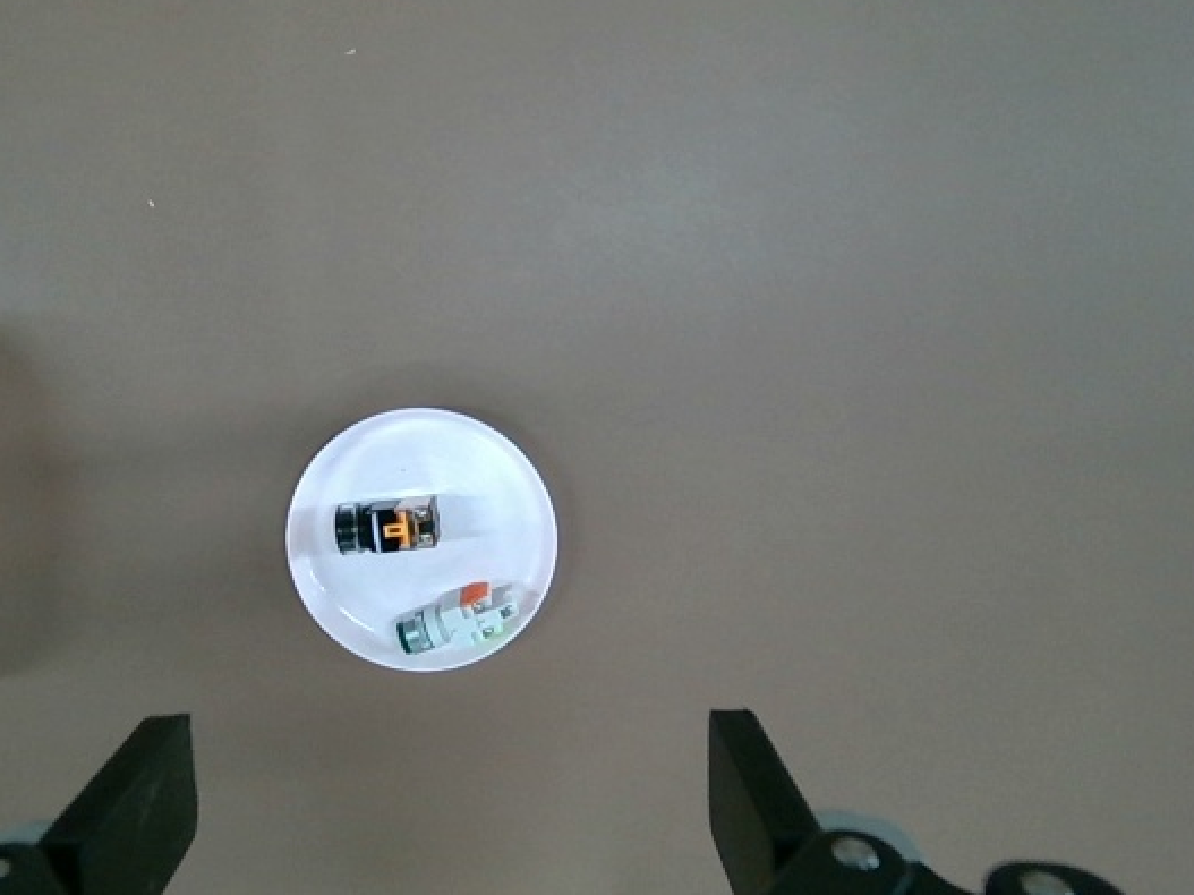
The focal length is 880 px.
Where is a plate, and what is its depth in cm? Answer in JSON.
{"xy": [404, 452], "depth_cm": 60.5}
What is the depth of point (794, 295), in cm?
59.5
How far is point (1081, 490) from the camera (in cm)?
61.0
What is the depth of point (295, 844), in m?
0.64
